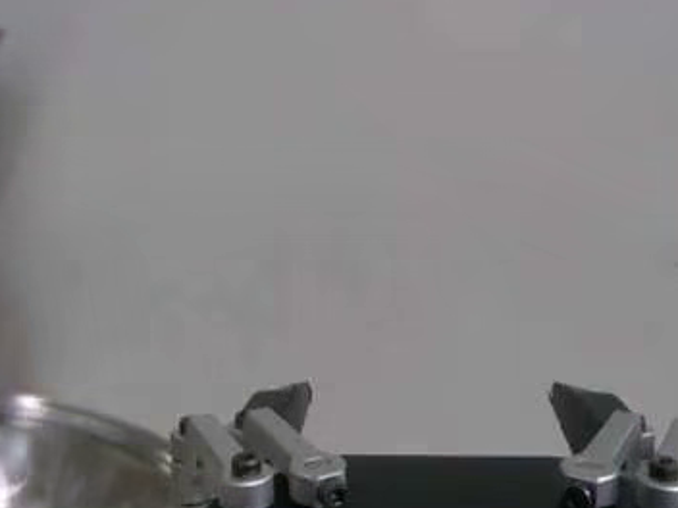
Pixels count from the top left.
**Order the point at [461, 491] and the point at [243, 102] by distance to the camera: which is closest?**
the point at [461, 491]

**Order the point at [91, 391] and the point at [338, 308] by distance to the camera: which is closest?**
the point at [338, 308]

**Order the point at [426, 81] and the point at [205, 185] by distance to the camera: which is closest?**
the point at [426, 81]

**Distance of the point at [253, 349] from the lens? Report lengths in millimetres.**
661 millimeters

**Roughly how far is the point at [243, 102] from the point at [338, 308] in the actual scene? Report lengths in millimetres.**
294 millimeters

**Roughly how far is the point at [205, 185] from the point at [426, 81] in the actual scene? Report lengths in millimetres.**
311 millimeters

